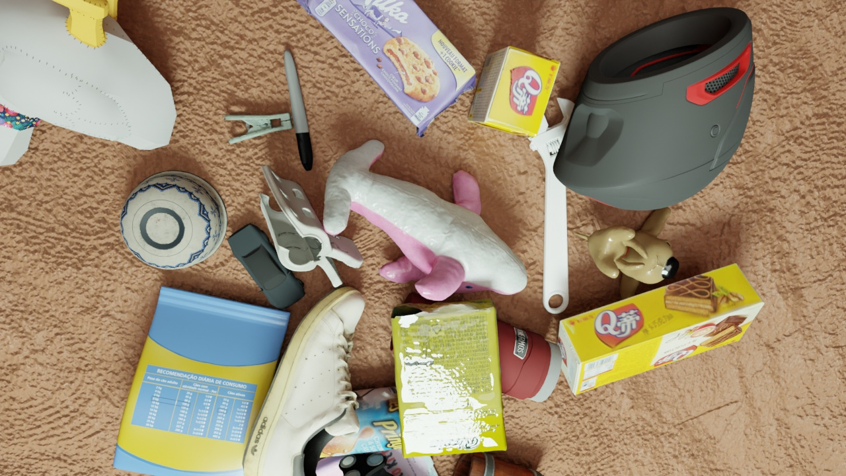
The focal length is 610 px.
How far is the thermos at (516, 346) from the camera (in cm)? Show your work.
Edge pixels: (404, 302), (561, 357)
Physical size across the view: about 20.8 cm
Size in pixels = sqrt((561 - 404)^2 + (357 - 302)^2) = 166 px
Depth = focal length * physical size / size in pixels = 610 * 20.8 / 166 = 76.4 cm
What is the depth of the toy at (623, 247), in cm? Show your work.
Edge pixels: (580, 236), (670, 209)
Physical size across the view: about 11.5 cm
Size in pixels = sqrt((670 - 580)^2 + (236 - 209)^2) = 94 px
Depth = focal length * physical size / size in pixels = 610 * 11.5 / 94 = 74.6 cm
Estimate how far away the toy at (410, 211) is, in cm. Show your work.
Edge pixels: (324, 197), (526, 270)
Physical size across the view: about 25.1 cm
Size in pixels = sqrt((526 - 324)^2 + (270 - 197)^2) = 215 px
Depth = focal length * physical size / size in pixels = 610 * 25.1 / 215 = 71.2 cm
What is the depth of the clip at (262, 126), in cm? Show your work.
Edge pixels: (229, 139), (292, 127)
Physical size across the view: about 7.4 cm
Size in pixels = sqrt((292 - 229)^2 + (139 - 127)^2) = 64 px
Depth = focal length * physical size / size in pixels = 610 * 7.4 / 64 = 70.5 cm
